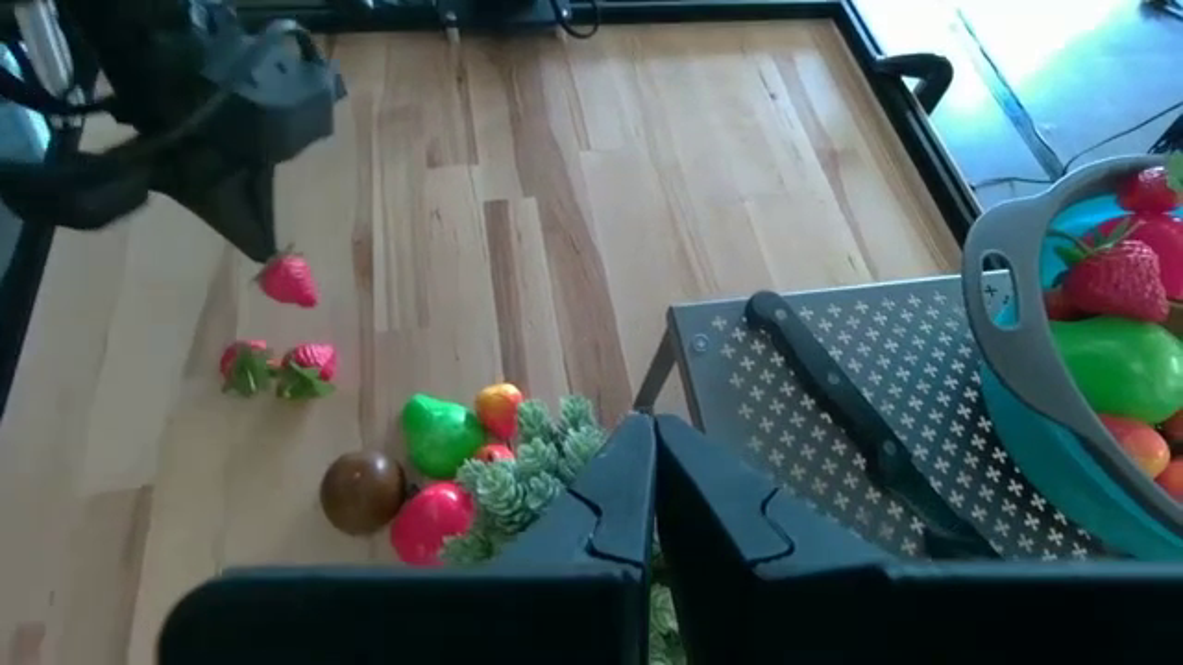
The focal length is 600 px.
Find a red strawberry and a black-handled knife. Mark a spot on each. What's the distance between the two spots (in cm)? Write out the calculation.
Red strawberry: at (244, 366), depth ~ 38.5 cm
Black-handled knife: at (954, 542), depth ~ 25.8 cm
Difference across the image ~ 39.2 cm
Depth difference = 38.5 - 25.8 = 12.7 cm
Distance = sqrt(difference across the image**2 + depth difference**2) = sqrt(39.2**2 + 12.7**2) = 41.2 cm
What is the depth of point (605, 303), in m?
0.46
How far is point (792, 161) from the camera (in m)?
0.55
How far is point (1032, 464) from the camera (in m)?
0.26
